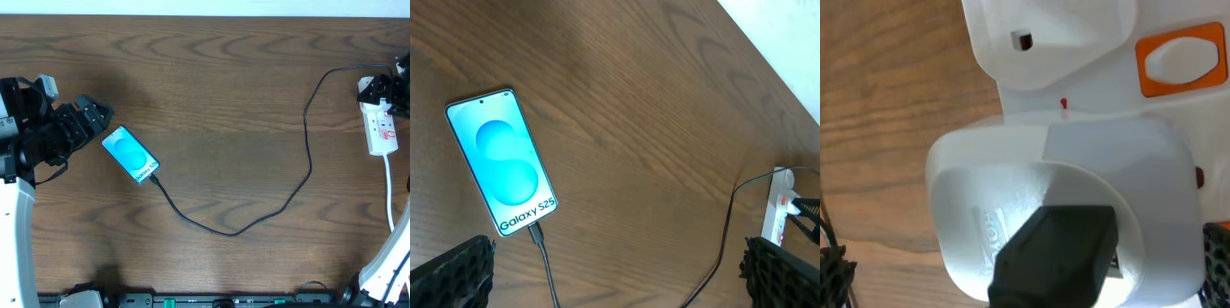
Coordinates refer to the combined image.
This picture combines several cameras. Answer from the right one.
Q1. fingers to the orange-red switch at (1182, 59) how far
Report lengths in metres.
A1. ~0.071 m

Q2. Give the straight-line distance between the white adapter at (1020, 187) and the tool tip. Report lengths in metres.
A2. ~0.030 m

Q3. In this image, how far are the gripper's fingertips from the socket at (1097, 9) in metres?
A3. ~0.071 m

